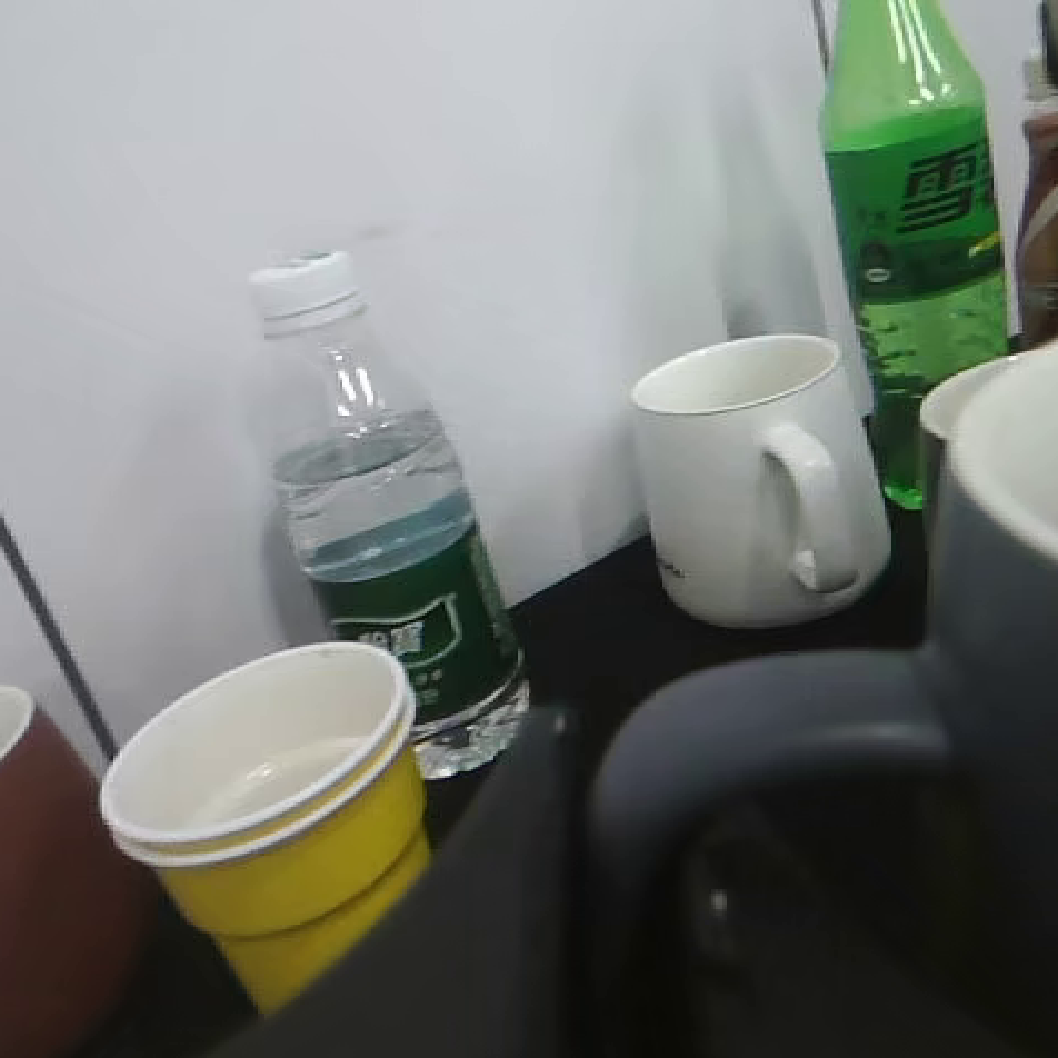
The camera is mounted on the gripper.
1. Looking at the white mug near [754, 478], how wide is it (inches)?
~3.2 in.
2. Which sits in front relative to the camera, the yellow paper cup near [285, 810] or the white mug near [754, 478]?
The yellow paper cup.
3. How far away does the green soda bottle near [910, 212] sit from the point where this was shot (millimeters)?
~392 mm.
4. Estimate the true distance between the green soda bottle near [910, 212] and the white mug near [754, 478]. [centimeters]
~11.5 cm.
